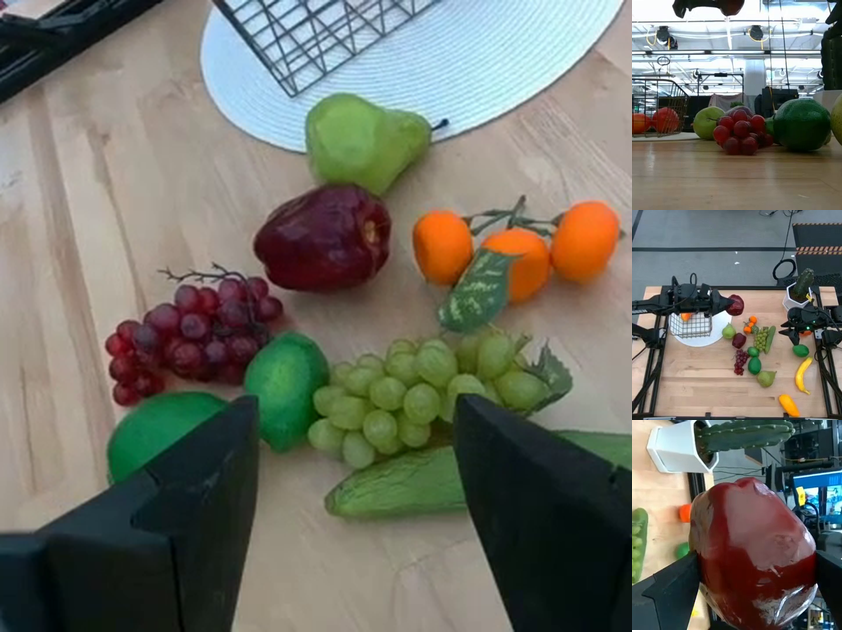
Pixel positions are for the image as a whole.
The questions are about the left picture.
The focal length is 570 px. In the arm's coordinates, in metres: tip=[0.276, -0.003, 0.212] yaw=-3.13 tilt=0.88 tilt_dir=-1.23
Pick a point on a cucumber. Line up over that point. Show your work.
Cucumber: at (404, 478)
Spot straight below the gripper: (474, 533)
Gap right in the image ≈ -0.029 m
Gap up in the image ≈ 0.024 m
Image right, in the arm's axes = (cos(yaw), sin(yaw)) = (cos(-3.13), sin(-3.13)) = (-1.000, -0.012)
Image up, in the arm's axes = (-sin(yaw), cos(yaw)) = (0.012, -1.000)
Move = gap right * image right + gap up * image up = -0.029 * (-1.000, -0.012) + 0.024 * (0.012, -1.000) = (0.029, -0.024) m
Target = tip + move = (0.276, -0.003) + (0.029, -0.024) = (0.305, -0.027) m
Distance to move = sqrt(0.029^2 + (-0.024)^2) = 0.038 m
Lined up before moving (within 0.02 m)? 0.038 >= 0.02, so no
